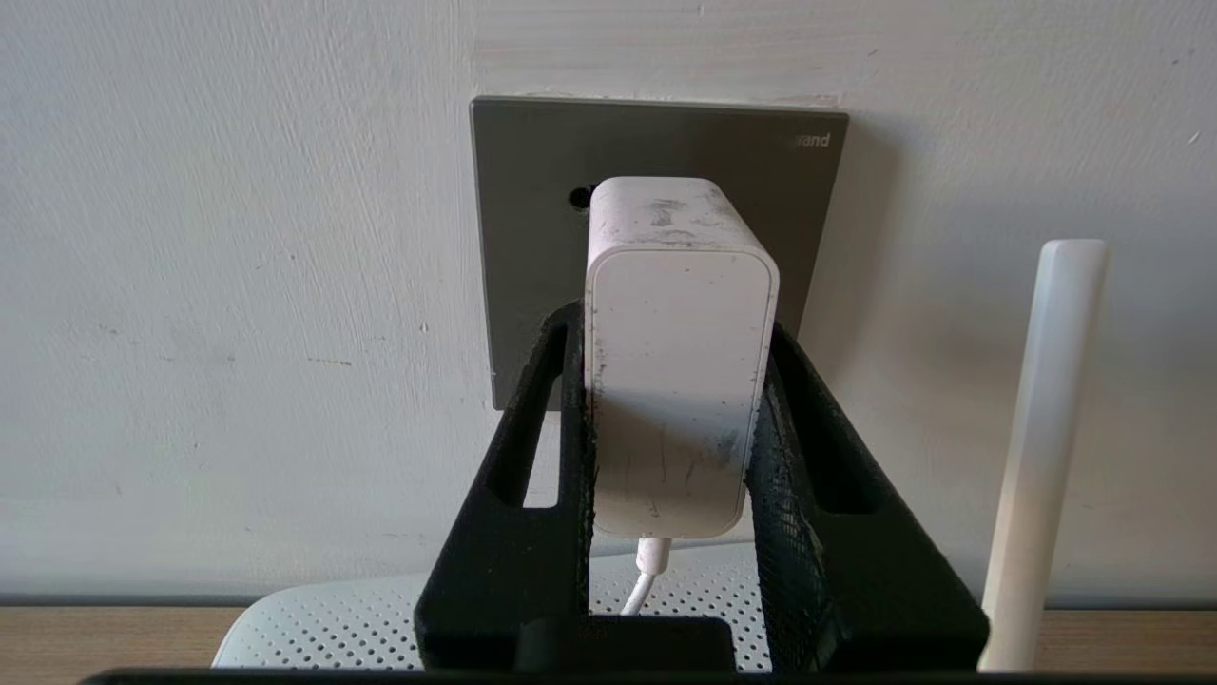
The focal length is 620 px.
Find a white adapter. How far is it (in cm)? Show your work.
Pixel: (678, 353)
Edges: (584, 352), (765, 364)
Size in the image = √((765 - 584)² + (364 - 352)²) = 181 px
True size ≈ 2.9 cm
Distance from the camera = focal length · true size / size in the image = 620 · 2.9 / 181 = 9.9 cm
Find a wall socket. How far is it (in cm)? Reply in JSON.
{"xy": [533, 189], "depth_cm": 15.4}
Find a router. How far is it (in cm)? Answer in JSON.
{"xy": [315, 632], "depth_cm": 19.9}
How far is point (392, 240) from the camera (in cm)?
16.8
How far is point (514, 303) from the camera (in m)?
0.17
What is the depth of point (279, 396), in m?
0.19
